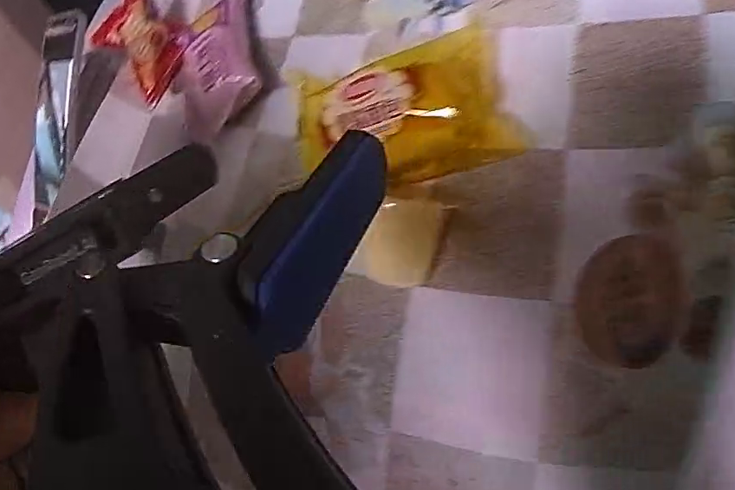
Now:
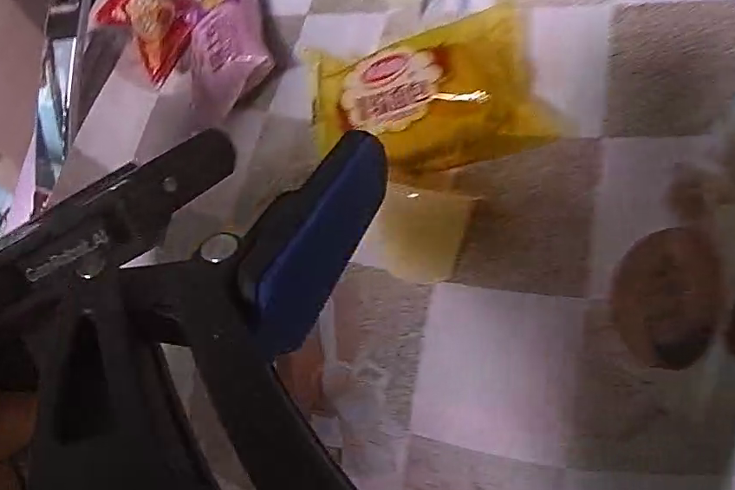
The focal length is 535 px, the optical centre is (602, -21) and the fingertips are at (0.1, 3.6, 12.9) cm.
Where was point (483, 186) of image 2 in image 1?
[457, 196]
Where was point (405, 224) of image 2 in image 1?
[384, 232]
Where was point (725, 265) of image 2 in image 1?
[684, 270]
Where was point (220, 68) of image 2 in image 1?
[211, 89]
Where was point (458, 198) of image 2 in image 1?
[433, 207]
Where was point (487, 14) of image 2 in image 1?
[459, 34]
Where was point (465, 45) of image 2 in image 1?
[437, 64]
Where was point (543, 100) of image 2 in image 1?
[511, 115]
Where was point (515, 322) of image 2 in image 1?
[486, 324]
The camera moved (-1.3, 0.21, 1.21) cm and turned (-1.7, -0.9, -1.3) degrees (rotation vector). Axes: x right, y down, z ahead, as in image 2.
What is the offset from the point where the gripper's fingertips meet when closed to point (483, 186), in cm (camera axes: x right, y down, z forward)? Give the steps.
Match in image 1: (457, 196)
Lens distortion: too large to triangulate
Depth ≈ 20.1 cm
Right of the camera ≈ -4.8 cm
Down from the camera ≈ 8.4 cm
From the fingertips = (right, down, depth) − fingertips = (-4.8, 8.4, 20.1) − (0.1, 3.6, 12.9) = (-4.9, 4.8, 7.2) cm
Between the fingers? no
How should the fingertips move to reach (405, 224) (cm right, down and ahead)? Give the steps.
Match in image 1: (384, 232)
Lens distortion: too large to triangulate
Depth ≈ 16.9 cm
Right of the camera ≈ -7.1 cm
Down from the camera ≈ 8.8 cm
From the fingertips = (right, down, depth) − fingertips = (-7.1, 8.8, 16.9) − (0.1, 3.6, 12.9) = (-7.2, 5.2, 4.0) cm
Between the fingers? no
